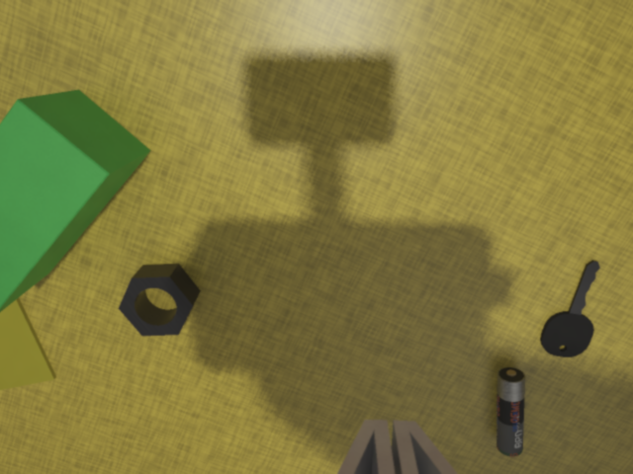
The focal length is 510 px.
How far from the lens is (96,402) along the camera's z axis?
0.294 m

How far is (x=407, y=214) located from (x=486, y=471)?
172 millimetres

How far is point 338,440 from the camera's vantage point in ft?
0.987

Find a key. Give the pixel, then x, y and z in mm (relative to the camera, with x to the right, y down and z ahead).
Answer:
(571,321), at (134, 45, 268)

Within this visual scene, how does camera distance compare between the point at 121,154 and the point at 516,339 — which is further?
the point at 516,339

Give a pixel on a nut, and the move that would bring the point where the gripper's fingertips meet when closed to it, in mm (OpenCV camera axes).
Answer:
(149, 312), offset (-99, 2, 172)

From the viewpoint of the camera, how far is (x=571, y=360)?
279 mm

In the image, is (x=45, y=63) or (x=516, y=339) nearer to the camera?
(x=45, y=63)

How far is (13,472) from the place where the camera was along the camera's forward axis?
1.027 feet

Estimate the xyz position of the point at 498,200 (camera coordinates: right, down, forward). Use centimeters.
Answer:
(8.9, -1.8, 24.9)

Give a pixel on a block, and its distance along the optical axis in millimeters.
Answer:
(26, 198), 201 millimeters

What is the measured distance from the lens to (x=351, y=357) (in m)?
0.281

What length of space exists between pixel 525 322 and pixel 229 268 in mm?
159

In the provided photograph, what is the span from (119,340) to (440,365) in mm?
176

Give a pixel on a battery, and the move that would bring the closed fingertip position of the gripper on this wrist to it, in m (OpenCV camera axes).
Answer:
(510, 411), offset (0.092, 0.057, 0.182)

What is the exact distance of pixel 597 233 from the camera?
254 mm

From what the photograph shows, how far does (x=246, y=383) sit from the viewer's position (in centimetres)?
28.8

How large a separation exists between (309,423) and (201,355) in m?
0.074

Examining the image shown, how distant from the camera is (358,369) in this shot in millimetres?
284

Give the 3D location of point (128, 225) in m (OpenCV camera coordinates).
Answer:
(-0.094, -0.006, 0.257)
